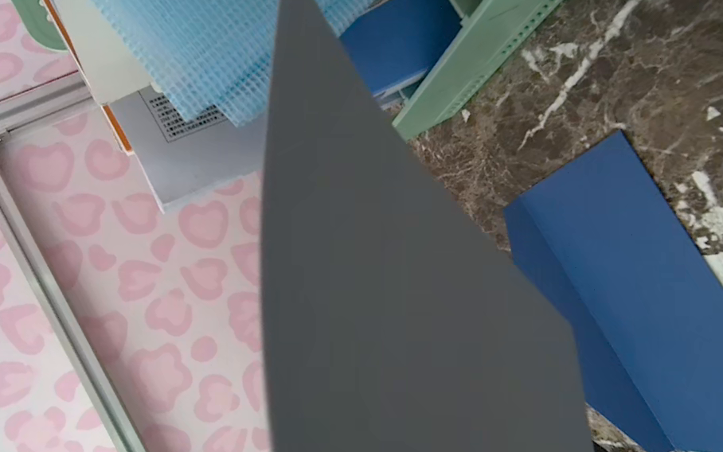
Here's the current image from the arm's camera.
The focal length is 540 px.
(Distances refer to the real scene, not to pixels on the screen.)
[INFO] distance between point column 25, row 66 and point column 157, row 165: 48cm
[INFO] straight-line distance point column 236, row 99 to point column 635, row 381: 38cm
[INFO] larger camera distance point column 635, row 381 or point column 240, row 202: point column 240, row 202
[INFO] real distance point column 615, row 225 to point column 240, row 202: 55cm
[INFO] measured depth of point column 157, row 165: 30cm
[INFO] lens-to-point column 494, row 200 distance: 48cm
